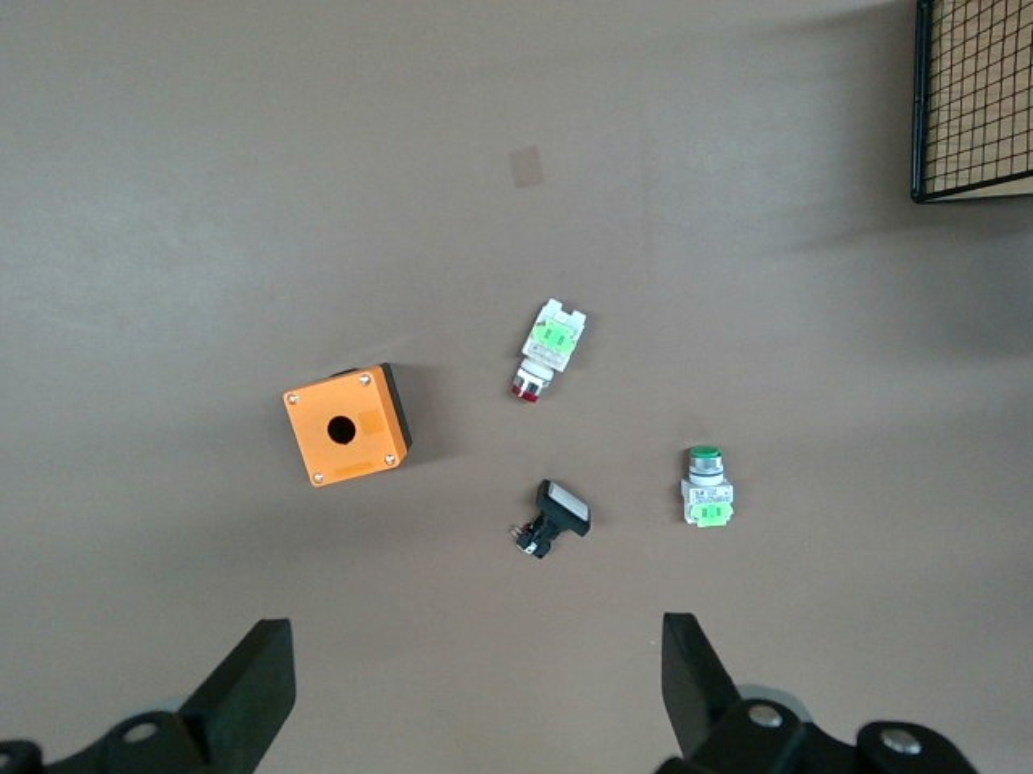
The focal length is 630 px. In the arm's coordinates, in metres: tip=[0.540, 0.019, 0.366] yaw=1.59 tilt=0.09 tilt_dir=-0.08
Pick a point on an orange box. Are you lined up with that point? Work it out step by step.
Orange box: at (349, 426)
Where the gripper would land: (513, 393)
Offset right in the image ≈ -0.126 m
Offset up in the image ≈ -0.018 m
Image right, in the arm's axes = (cos(yaw), sin(yaw)) = (cos(1.59), sin(1.59)) = (-0.019, 1.000)
Image up, in the arm's axes = (-sin(yaw), cos(yaw)) = (-1.000, -0.019)
Move = offset right × image right + offset up × image up = -0.126 × (-0.019, 1.000) + (-0.018) × (-1.000, -0.019) = (0.020, -0.126) m
Goal = tip + move = (0.540, 0.019) + (0.020, -0.126) = (0.560, -0.107) m
Distance to move = √(0.020² + (-0.126)²) = 0.128 m
Lined up (within 0.02 m)? 0.128 ≥ 0.02, so no
